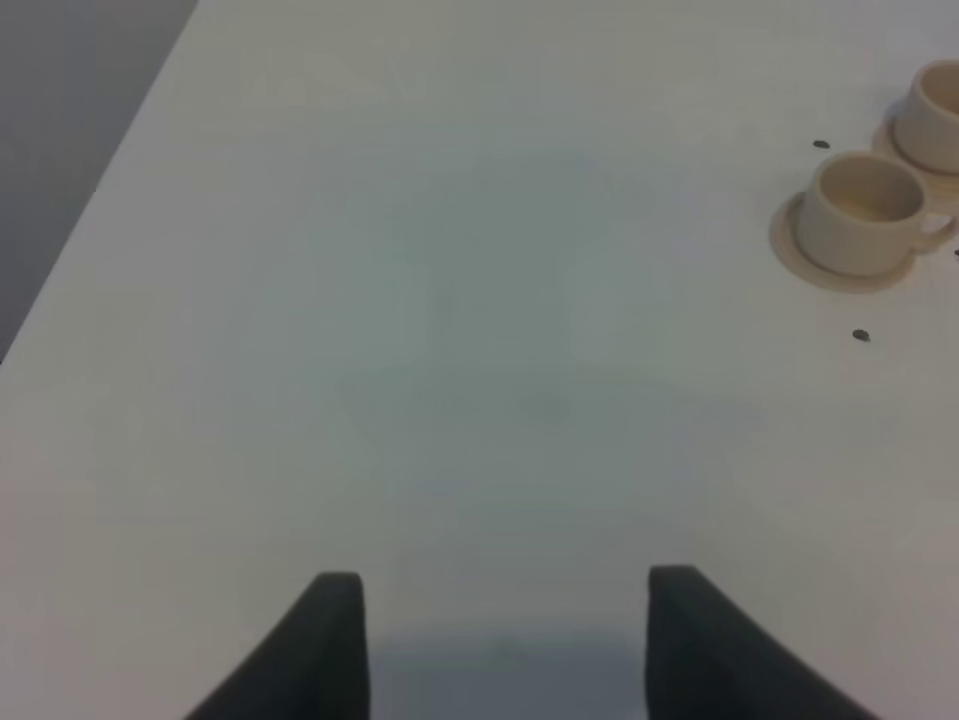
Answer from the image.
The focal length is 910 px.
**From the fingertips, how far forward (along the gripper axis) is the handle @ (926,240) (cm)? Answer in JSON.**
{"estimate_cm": 27.5}

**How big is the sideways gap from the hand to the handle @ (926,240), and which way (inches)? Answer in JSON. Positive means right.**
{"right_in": 7.3}

